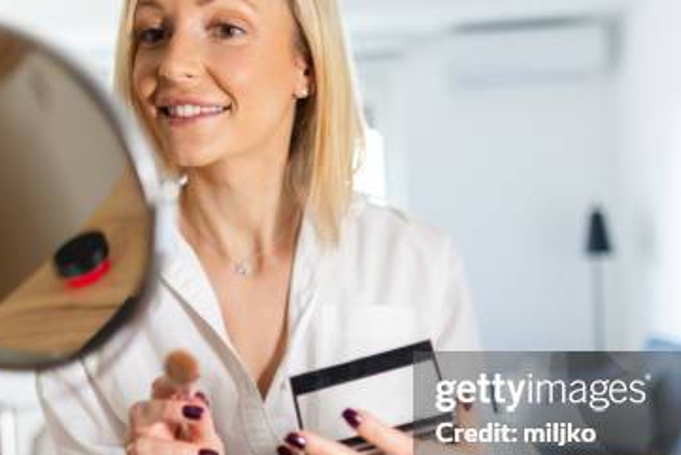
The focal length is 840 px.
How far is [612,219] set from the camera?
366cm

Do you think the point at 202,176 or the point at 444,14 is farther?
the point at 444,14

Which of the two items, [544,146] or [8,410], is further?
[544,146]

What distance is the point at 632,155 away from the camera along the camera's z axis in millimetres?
3501

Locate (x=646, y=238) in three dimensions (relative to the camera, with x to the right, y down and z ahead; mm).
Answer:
(1198, 47, 3363)

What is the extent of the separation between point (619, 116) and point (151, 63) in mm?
3226

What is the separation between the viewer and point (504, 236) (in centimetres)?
371

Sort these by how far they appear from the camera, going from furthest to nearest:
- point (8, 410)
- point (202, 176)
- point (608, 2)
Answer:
point (608, 2)
point (202, 176)
point (8, 410)

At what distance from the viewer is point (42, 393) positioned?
0.42m

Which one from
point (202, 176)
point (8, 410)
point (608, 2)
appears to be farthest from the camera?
point (608, 2)

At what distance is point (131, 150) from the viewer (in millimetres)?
332

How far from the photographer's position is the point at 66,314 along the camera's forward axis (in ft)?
1.30

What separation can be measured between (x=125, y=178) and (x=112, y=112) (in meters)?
0.04

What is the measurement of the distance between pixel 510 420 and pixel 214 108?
14.8 inches

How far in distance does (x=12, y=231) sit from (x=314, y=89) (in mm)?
574

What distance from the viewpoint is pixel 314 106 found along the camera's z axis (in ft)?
3.13

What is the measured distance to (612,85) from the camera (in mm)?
3693

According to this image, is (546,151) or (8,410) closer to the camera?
(8,410)

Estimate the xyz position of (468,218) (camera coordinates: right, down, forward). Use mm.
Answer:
(558, -39, 3716)

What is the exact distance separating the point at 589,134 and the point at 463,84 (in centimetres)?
59

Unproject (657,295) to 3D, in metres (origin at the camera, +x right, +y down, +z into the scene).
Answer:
(1.20, 0.26, 3.24)

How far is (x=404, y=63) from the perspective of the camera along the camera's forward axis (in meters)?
3.86

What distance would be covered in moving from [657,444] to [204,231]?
598mm
